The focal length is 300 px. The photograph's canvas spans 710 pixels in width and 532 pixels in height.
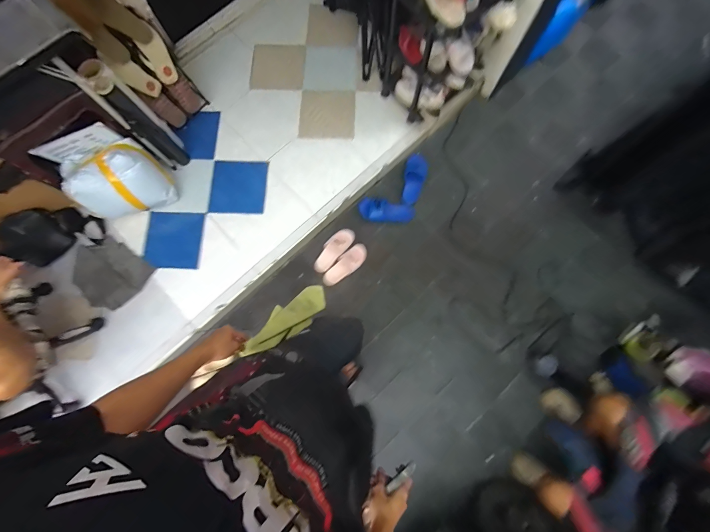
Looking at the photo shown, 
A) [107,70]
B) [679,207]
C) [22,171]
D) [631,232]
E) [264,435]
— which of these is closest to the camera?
[264,435]

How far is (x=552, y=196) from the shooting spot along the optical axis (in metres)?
1.659

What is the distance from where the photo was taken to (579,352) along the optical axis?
1.452 meters

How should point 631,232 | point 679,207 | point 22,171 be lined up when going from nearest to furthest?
point 22,171
point 679,207
point 631,232

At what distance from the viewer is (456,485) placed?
1.376 metres

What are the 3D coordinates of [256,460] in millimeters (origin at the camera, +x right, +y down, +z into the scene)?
(-96, 191, 293)

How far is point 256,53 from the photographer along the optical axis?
175.3 centimetres

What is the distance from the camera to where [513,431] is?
1.362 m

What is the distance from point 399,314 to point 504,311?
54.8 cm

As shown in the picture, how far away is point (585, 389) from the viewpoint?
1445 millimetres

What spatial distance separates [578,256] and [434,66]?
1165mm

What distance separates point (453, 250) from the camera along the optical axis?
1566mm

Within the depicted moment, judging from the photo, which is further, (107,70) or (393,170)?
(393,170)

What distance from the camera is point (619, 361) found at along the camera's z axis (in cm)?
139.5

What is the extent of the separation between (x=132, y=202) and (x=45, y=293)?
0.598 m

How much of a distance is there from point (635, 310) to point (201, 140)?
2430mm

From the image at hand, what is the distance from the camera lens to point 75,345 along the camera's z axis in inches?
55.02

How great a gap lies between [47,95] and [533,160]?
88.21 inches

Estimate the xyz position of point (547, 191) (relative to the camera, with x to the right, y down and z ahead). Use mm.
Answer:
(1068, -413, 1654)

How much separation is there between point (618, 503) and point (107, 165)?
7.296ft

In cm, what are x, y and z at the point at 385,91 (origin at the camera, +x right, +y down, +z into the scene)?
(17.3, -97.4, 166.8)

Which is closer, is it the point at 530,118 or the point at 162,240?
the point at 162,240

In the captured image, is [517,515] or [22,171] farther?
[22,171]
